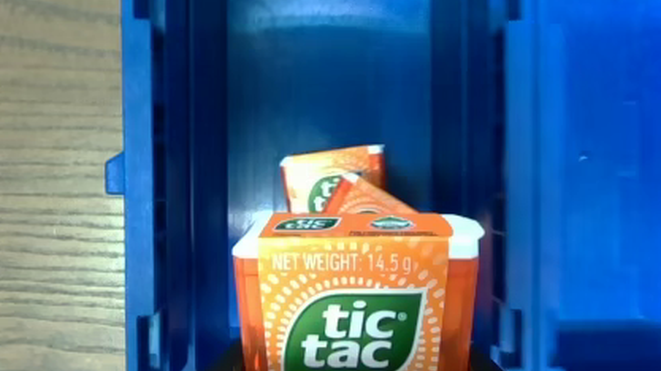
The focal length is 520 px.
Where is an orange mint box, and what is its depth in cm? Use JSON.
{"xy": [354, 279], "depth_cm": 7.7}
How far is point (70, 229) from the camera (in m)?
0.202
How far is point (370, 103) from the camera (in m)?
0.204
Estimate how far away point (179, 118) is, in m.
0.146
